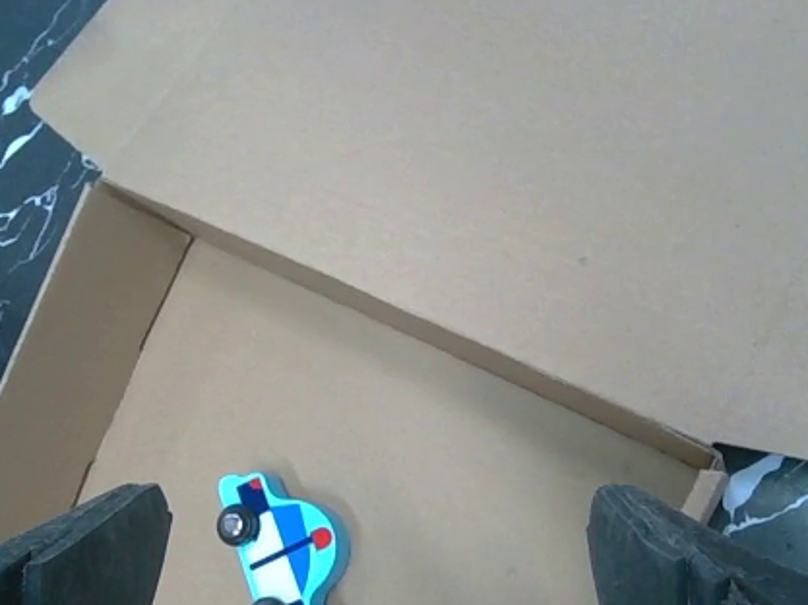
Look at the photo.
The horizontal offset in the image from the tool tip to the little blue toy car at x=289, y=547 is 39 millimeters left.
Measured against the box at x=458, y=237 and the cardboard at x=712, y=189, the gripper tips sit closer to the box.
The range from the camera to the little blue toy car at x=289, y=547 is 294 millimeters.
